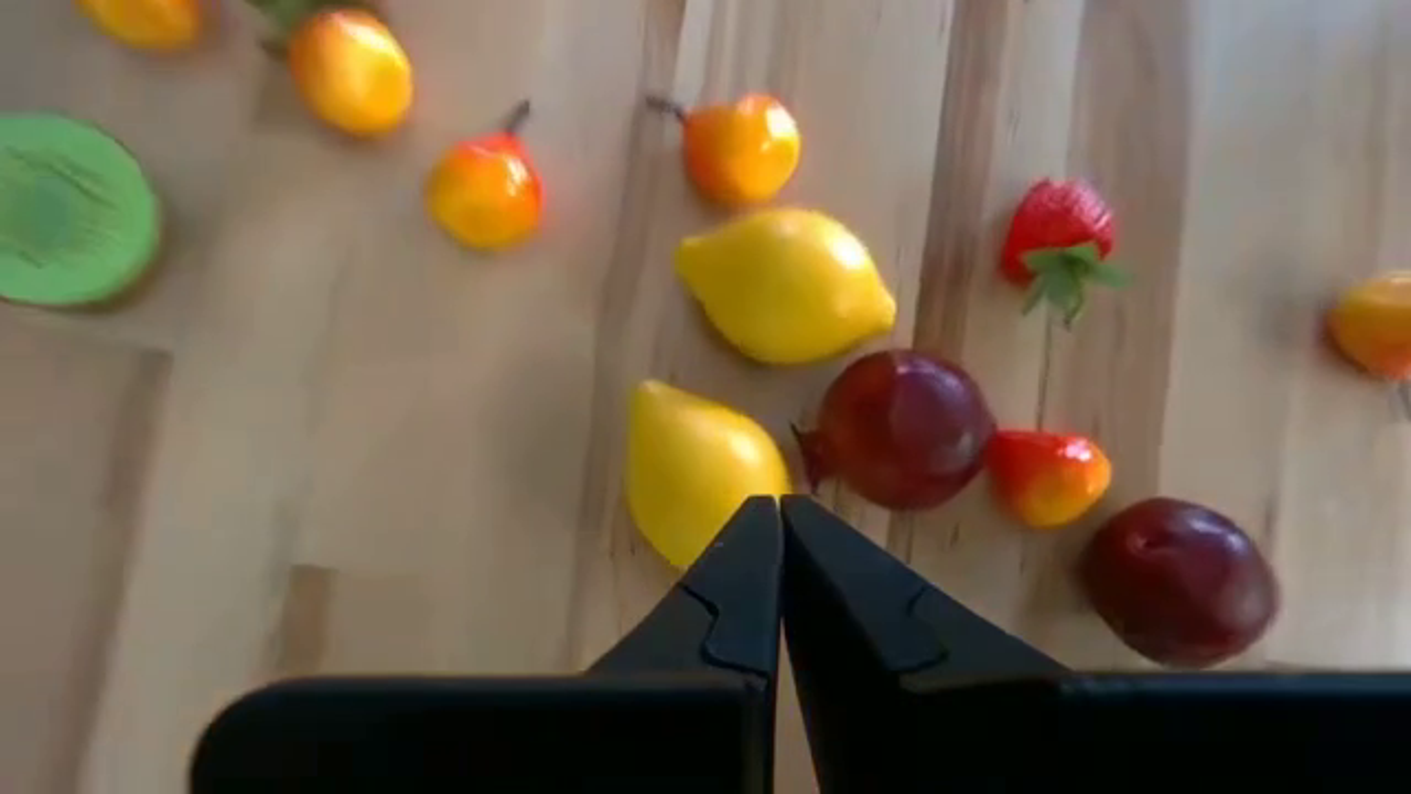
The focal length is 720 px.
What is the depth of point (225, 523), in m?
0.20
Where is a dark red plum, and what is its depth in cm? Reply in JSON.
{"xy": [1180, 583], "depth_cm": 18.9}
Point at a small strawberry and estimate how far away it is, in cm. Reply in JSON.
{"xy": [1063, 232], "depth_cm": 20.7}
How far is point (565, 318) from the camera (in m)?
0.22
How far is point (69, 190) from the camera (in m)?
0.18
